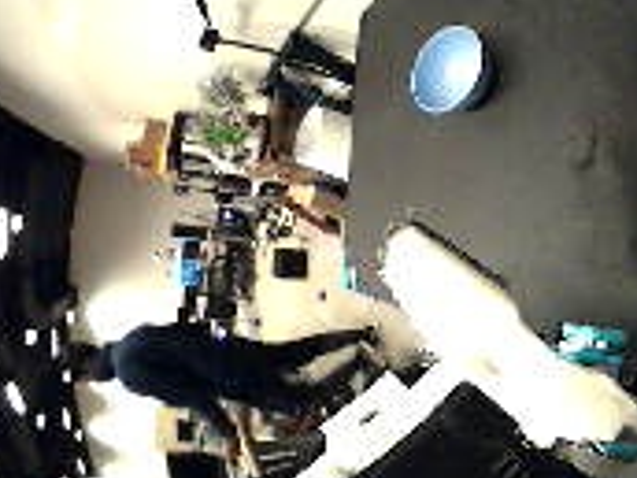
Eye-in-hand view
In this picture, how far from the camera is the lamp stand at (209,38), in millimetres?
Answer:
around 869 millimetres
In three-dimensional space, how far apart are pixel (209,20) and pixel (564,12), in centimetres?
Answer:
around 106.5 centimetres
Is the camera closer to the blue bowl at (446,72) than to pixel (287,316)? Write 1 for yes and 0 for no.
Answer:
1
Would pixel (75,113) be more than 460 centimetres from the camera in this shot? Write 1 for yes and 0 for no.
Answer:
0
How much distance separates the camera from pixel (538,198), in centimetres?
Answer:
around 32.7 centimetres
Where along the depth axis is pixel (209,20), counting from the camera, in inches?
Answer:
around 31.3 inches
